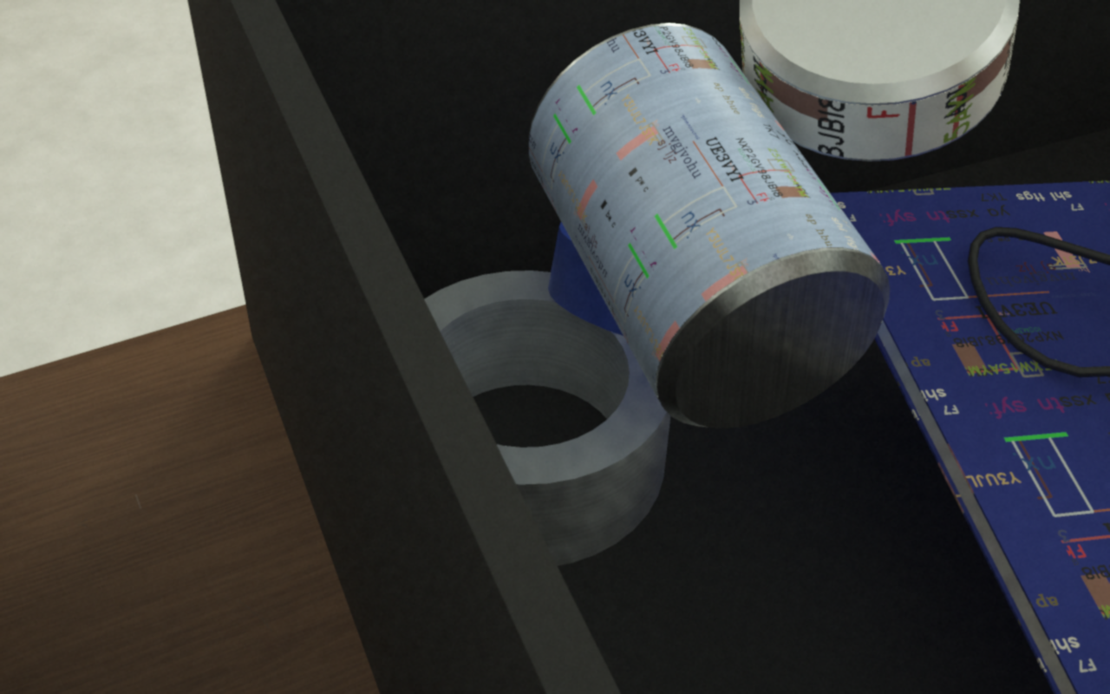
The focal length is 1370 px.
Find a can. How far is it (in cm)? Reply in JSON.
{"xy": [704, 228], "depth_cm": 37.5}
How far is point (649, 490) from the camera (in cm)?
50.7
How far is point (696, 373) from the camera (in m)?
0.382
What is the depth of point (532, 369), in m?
0.558
